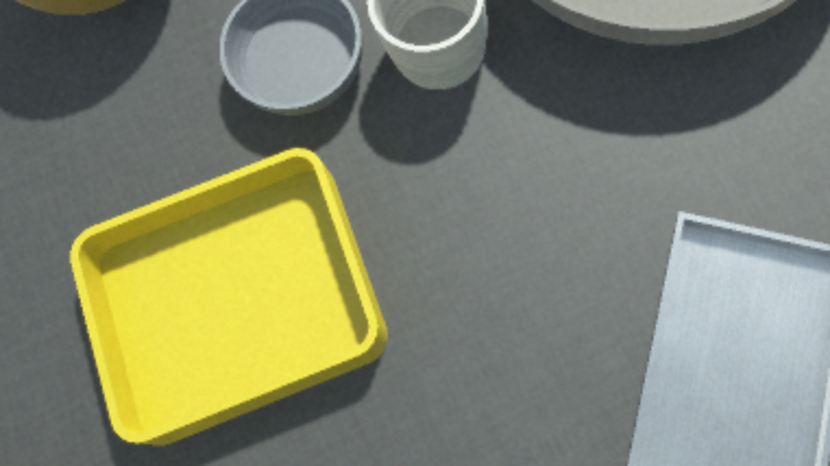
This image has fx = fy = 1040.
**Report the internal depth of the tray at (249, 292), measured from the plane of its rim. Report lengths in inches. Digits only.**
0.7

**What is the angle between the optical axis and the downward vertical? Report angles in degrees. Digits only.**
16

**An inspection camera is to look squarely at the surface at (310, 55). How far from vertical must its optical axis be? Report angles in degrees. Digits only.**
0

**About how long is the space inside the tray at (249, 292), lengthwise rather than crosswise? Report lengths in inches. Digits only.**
3.3

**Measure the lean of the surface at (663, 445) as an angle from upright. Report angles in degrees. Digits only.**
90

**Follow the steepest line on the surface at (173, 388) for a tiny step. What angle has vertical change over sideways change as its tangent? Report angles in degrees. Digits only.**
0

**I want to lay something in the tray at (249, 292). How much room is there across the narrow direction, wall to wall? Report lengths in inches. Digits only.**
2.7

